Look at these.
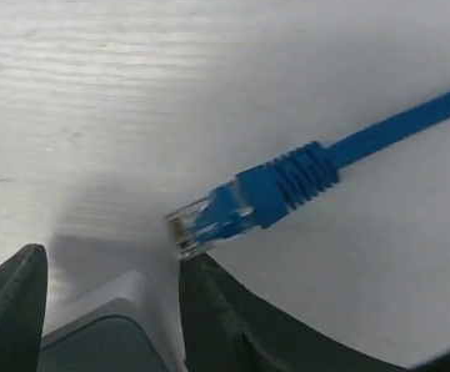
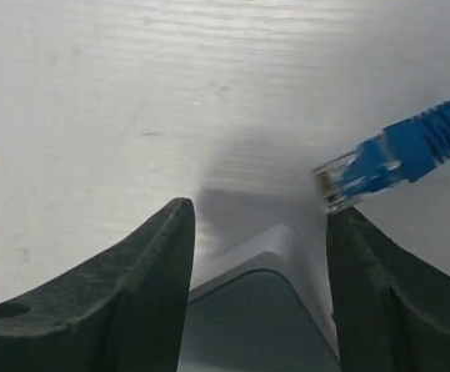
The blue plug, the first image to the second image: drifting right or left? right
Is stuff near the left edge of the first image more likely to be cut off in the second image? no
